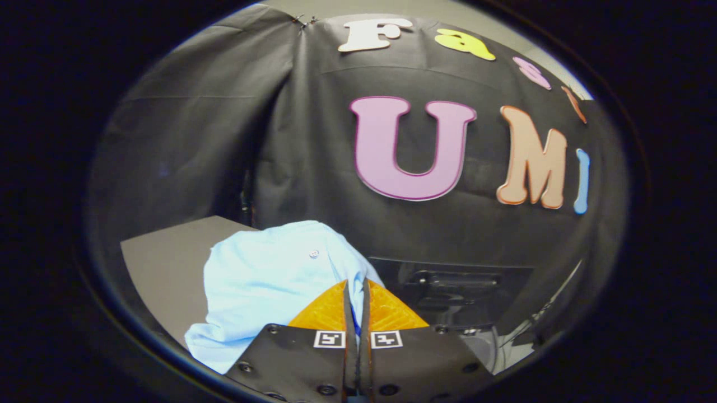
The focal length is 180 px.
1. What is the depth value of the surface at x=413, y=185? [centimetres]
~43.1 cm
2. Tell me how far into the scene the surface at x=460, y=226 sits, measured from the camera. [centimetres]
~42.2 cm
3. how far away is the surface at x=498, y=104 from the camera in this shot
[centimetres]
~30.2 cm
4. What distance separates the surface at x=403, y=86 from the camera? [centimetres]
~36.9 cm
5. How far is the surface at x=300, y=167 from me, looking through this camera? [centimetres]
~49.4 cm
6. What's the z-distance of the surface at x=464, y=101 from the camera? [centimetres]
~33.2 cm
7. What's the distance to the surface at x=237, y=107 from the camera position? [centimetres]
~32.1 cm
